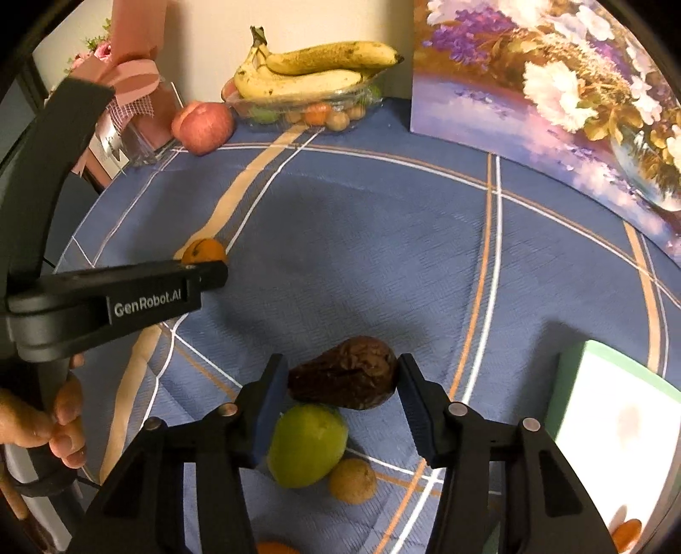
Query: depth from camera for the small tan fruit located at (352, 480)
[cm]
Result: The small tan fruit located at (352, 480) sits 10.2 centimeters from the camera.
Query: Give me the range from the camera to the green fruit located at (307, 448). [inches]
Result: The range from the camera to the green fruit located at (307, 448) is 4.0 inches.
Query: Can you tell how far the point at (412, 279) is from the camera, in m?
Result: The range from the camera to the point at (412, 279) is 0.162 meters.
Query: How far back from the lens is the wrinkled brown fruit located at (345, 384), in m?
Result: From the viewpoint of this photo, the wrinkled brown fruit located at (345, 384) is 0.100 meters away.
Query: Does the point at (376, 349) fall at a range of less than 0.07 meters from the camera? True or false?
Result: false
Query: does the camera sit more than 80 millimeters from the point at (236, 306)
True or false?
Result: true
